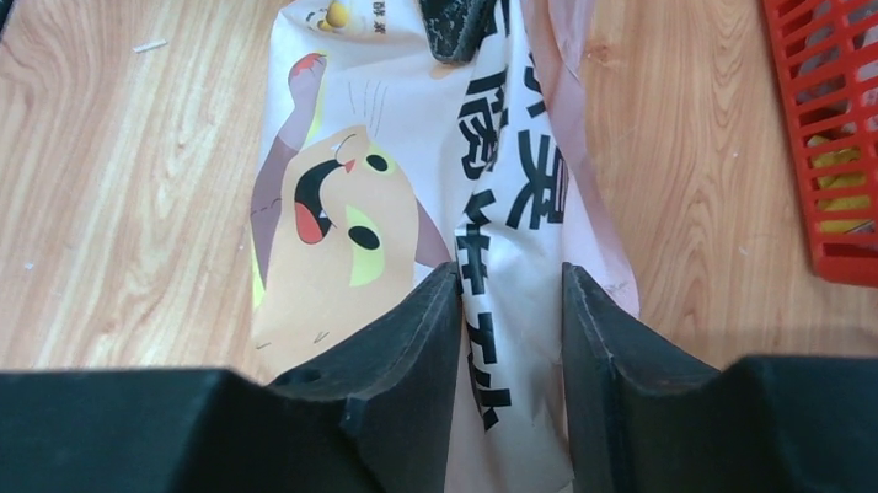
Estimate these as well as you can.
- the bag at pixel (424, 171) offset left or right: Left: 1.9 cm.
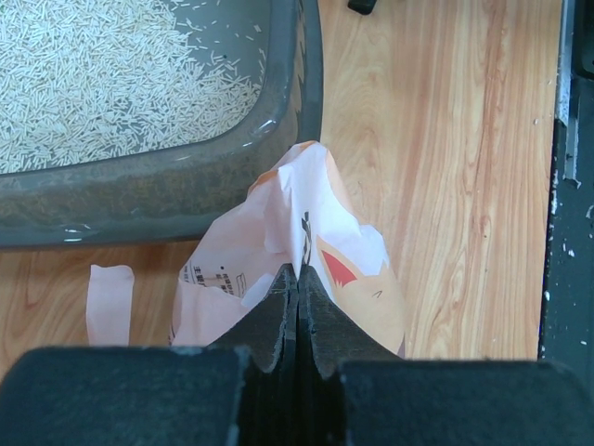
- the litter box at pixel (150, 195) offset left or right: Left: 7.4 cm.
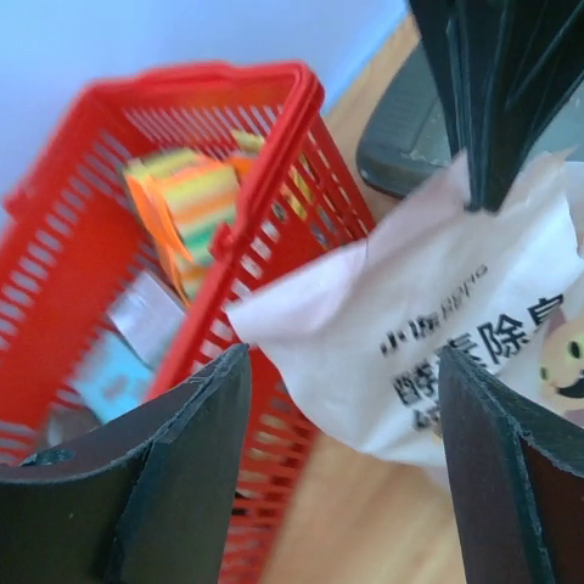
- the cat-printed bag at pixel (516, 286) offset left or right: Right: 7.6 cm.
